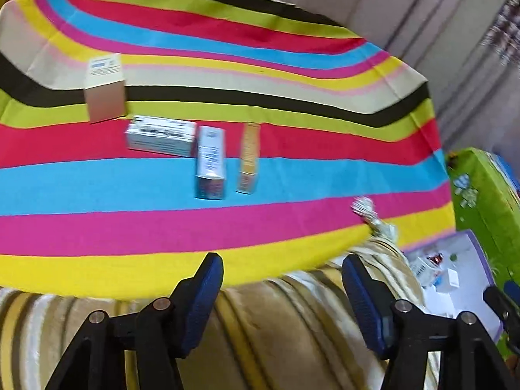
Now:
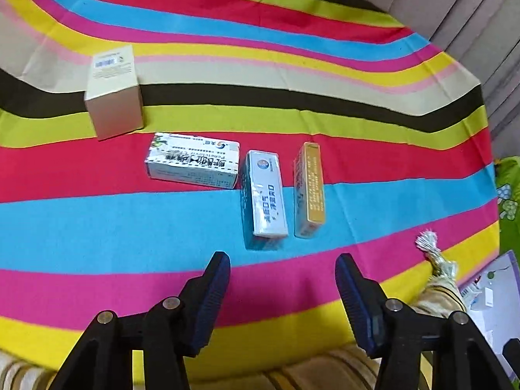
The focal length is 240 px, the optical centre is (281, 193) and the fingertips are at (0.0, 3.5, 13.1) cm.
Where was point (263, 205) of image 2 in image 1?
[207, 159]
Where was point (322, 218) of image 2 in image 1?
[254, 172]
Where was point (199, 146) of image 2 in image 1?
[166, 124]
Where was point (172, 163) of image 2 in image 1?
[145, 134]
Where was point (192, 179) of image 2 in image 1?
[159, 148]
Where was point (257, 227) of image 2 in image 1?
[199, 173]
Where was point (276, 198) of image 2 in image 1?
[218, 156]
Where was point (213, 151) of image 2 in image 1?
[176, 127]
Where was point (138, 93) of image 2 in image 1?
[124, 89]
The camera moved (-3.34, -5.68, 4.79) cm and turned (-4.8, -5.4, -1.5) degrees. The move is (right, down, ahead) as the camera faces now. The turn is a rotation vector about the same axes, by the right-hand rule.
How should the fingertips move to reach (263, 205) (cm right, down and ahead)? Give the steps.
Same point in image 1: (207, 159)
Lens distortion: small
Without the rotation = (207, 159) rotated by (4.8, 5.4, 1.5) degrees = (231, 138)
Disparity in y = 138 − 205 = -67 px
Pixels from centre = 138 − 193 = -55 px
Depth = (focal length × move down − pixels from centre × move ahead) / disparity = (240 × (-5.68) − (-55) × 4.79) / (-67) = (-1363.2 − (-263.45)) / (-67) = -1099.75 / (-67) = 16.4 cm
Right of the camera = (x − centre x) × depth / focal length = (263 − 281) × 16.4 / 240 = -1.2 cm
Down from the camera = (y − centre y) × depth / focal length = (205 − 193) × 16.4 / 240 = 0.8 cm
From the fingertips = (right, down, depth) − fingertips = (-1.2, 0.8, 16.4) − (0.0, 3.5, 13.1) = (-1.2, -2.7, 3.3) cm
Between the fingers? no
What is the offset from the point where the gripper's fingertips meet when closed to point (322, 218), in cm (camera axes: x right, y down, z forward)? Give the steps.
Same point in image 1: (254, 172)
Lens distortion: small
Without the rotation = (254, 172) rotated by (4.8, 5.4, 1.5) degrees = (277, 151)
Disparity in y = 151 − 218 = -67 px
Pixels from centre = 151 − 193 = -42 px
Depth = (focal length × move down − pixels from centre × move ahead) / disparity = (240 × (-5.68) − (-42) × 4.79) / (-67) = (-1363.2 − (-201.18)) / (-67) = -1162.02 / (-67) = 17.3 cm
Right of the camera = (x − centre x) × depth / focal length = (322 − 281) × 17.3 / 240 = 3.0 cm
Down from the camera = (y − centre y) × depth / focal length = (218 − 193) × 17.3 / 240 = 1.8 cm
From the fingertips = (right, down, depth) − fingertips = (3.0, 1.8, 17.3) − (0.0, 3.5, 13.1) = (3.0, -1.7, 4.2) cm
Between the fingers? no
